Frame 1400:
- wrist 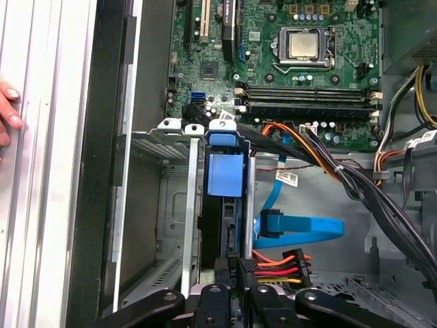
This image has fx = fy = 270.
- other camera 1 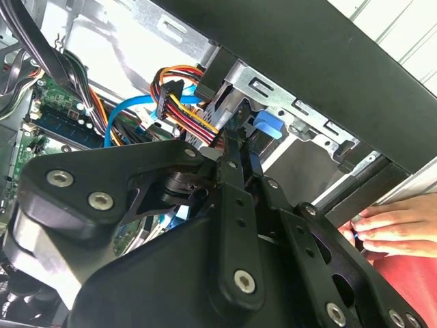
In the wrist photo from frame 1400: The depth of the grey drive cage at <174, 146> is 23 cm.
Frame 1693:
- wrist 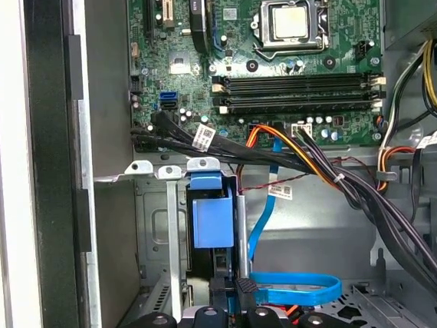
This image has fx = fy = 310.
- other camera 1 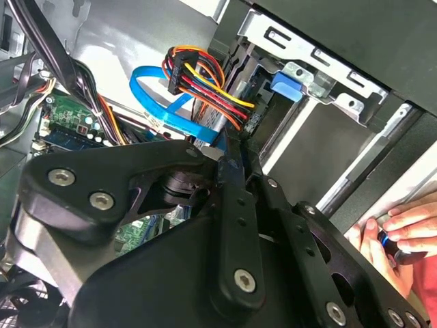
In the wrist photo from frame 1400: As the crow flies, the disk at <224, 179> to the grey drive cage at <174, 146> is 8 cm.
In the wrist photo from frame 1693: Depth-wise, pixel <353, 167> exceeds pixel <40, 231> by 16 cm.
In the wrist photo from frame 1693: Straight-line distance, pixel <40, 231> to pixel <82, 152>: 4 cm.
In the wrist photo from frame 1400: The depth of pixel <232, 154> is 18 cm.
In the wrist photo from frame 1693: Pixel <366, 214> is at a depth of 24 cm.
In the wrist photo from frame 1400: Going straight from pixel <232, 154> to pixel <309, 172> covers 18 cm.
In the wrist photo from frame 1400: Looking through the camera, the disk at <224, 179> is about 17 cm away.
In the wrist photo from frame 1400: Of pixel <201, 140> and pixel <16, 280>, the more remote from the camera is pixel <16, 280>.
